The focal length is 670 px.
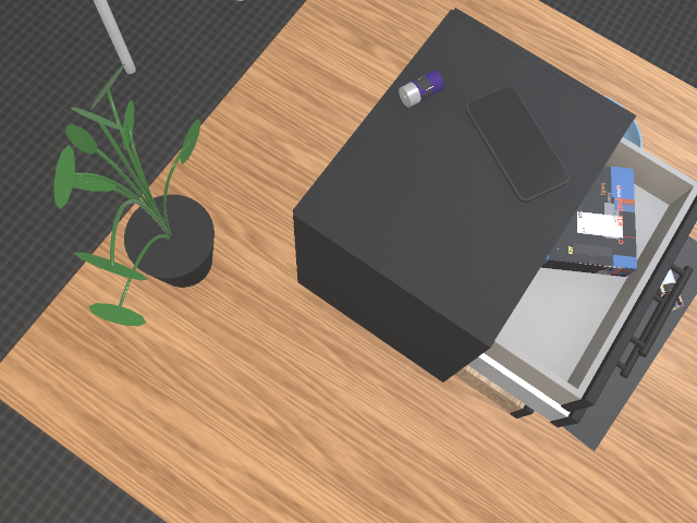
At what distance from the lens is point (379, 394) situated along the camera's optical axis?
99.8 centimetres

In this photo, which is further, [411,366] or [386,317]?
[411,366]

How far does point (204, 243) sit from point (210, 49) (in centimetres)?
109.9

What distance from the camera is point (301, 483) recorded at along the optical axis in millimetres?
953

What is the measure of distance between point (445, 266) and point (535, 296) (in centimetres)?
15.8

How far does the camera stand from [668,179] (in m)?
0.86

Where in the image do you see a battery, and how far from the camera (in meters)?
(422, 88), 0.809 meters

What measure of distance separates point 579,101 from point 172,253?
1.890 ft

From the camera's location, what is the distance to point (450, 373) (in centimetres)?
93.6

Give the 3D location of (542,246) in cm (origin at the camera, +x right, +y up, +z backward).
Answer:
(22.7, 1.7, -78.0)

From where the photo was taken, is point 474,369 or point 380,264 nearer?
point 380,264

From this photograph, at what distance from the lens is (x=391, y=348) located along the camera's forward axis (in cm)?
102.0

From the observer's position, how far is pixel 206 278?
3.410 ft

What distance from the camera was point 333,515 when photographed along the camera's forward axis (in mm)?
942

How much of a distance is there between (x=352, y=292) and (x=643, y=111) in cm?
65.5

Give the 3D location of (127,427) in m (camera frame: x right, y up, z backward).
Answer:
(-0.318, -0.240, -0.965)

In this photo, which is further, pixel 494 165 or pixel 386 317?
pixel 386 317

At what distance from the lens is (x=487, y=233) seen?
78.2 cm
